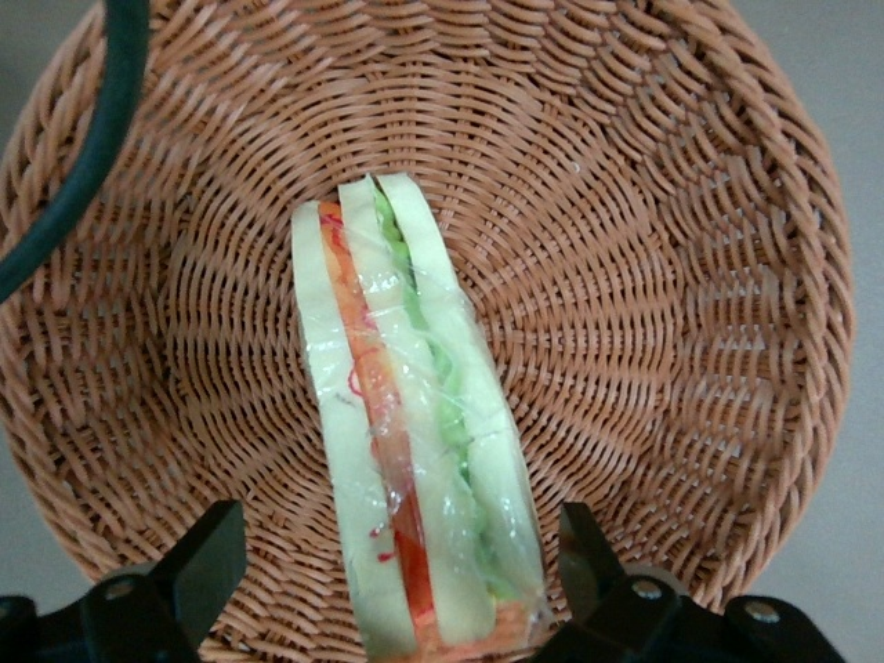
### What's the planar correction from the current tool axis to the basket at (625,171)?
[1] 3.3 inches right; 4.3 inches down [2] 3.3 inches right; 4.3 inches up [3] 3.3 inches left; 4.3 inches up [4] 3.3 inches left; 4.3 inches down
2

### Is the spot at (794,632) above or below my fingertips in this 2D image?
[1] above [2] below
2

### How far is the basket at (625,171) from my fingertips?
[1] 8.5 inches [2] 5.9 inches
2

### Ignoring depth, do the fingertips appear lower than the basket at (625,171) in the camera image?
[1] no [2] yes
2

